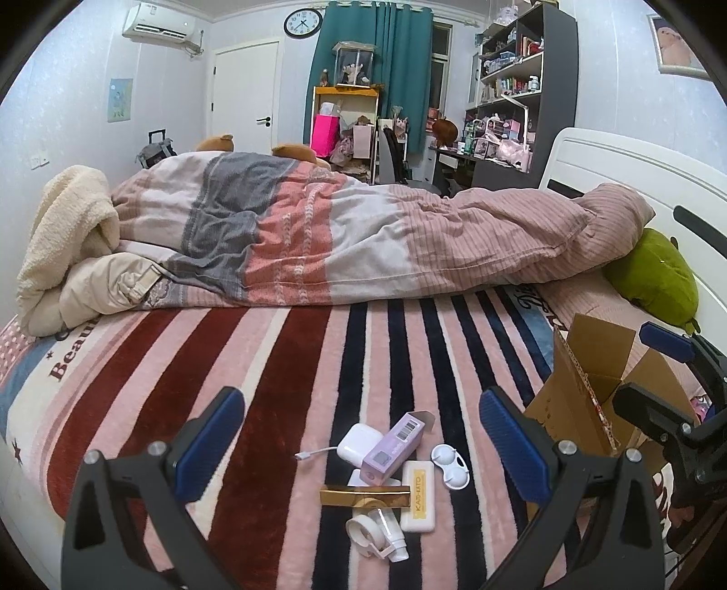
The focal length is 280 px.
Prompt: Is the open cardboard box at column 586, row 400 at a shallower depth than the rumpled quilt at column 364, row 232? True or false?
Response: true

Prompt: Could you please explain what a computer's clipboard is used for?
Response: A clipboard temporarily holds copied or cut content so that it can be pasted elsewhere.

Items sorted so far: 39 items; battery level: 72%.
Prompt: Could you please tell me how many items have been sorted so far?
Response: So far, 39 items have been sorted.

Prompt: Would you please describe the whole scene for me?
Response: This is a bedroom with a large bed covered in striped bedding and a rumpled quilt, with a few small items and an open cardboard box lying on it. Behind the bed are a door, a curtained window, a desk and some shelves. Dark gripper fingers with blue pads reach in from the edges of the view.

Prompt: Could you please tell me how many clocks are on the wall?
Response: One clock.

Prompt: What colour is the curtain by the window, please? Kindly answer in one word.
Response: Teal

